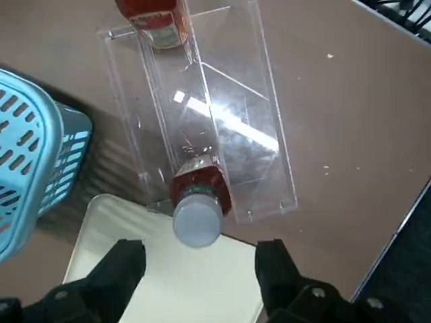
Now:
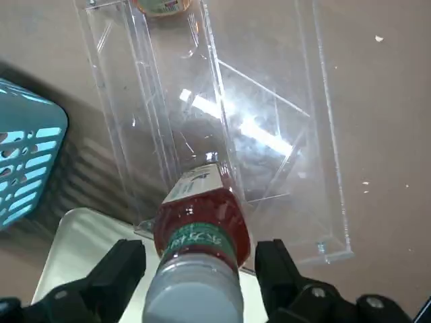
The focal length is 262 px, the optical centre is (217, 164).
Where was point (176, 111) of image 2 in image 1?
[176, 114]
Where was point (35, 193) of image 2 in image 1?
[69, 183]
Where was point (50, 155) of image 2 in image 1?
[80, 153]
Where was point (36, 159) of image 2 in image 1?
[72, 156]
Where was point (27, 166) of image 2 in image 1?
[67, 161]
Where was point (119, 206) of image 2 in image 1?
[134, 192]
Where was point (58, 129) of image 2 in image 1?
[87, 132]
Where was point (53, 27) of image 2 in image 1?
[79, 54]
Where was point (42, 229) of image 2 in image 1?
[73, 213]
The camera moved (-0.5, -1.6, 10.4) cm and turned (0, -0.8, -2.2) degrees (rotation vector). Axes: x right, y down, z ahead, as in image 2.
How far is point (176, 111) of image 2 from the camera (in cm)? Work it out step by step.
Match in image 1: (176, 114)
Lens distortion: small
With the camera's turn undone = (176, 114) rotated by (0, 0.8, 2.2) degrees = (182, 113)
Shift in x = 182 − 176 = 6 px, too small to triangulate
Depth ≈ 35.7 cm
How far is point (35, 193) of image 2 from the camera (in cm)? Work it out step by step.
Match in image 1: (69, 183)
Lens distortion: small
With the camera's turn undone = (69, 183) rotated by (0, 0.8, 2.2) degrees = (73, 177)
Shift in x = 73 − 35 = 38 px
Pixels from centre = 73 − 217 = -144 px
Depth = (focal length × move right − pixels from centre × move ahead) ÷ shift = (262 × (-0.5) − (-144) × 10.4) ÷ 38 = (-131 − (-1497.6)) ÷ 38 = 1366.6 ÷ 38 = 36.0 cm
